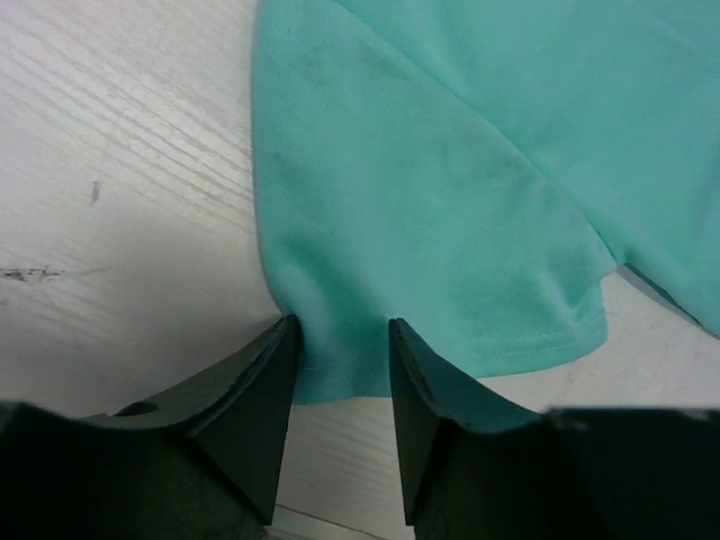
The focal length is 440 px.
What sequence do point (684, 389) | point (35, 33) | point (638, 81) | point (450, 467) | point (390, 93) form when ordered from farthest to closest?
point (684, 389)
point (638, 81)
point (390, 93)
point (35, 33)
point (450, 467)

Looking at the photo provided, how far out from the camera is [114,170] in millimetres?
125

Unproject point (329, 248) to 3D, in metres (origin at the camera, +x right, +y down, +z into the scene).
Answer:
(-0.010, -0.009, 0.151)

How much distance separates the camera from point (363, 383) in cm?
16.3

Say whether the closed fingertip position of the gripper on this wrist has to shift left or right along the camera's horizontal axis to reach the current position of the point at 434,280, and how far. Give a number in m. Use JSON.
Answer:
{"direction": "right", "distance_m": 0.035}

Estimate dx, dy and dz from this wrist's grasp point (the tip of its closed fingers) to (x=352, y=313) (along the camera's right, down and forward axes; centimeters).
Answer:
(0.3, -0.4, 0.9)

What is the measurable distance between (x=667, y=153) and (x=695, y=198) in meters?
0.04

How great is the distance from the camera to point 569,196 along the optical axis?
0.20 metres

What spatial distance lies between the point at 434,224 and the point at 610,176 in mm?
100

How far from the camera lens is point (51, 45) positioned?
11.6 centimetres

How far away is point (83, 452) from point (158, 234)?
0.332ft

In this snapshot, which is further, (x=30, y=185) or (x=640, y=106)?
(x=640, y=106)

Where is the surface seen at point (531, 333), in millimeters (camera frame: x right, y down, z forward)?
(77, 26, 194)

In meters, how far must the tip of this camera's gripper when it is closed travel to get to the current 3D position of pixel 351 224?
0.04

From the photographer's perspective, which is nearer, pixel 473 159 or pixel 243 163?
pixel 243 163

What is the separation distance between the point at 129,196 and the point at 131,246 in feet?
0.05

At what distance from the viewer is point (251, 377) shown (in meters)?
0.09

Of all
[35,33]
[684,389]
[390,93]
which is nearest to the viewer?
[35,33]

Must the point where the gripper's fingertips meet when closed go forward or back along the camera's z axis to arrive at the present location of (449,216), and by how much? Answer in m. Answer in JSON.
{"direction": "forward", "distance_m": 0.023}

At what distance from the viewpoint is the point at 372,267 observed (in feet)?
0.52

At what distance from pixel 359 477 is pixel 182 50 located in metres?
0.16

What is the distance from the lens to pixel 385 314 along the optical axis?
162 millimetres

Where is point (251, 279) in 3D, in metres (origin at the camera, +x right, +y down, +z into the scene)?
(-0.035, 0.001, 0.145)

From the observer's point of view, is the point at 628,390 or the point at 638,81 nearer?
the point at 638,81

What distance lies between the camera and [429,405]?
0.08 m

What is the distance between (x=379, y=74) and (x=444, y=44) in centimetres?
3.1

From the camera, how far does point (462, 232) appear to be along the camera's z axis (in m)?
0.18
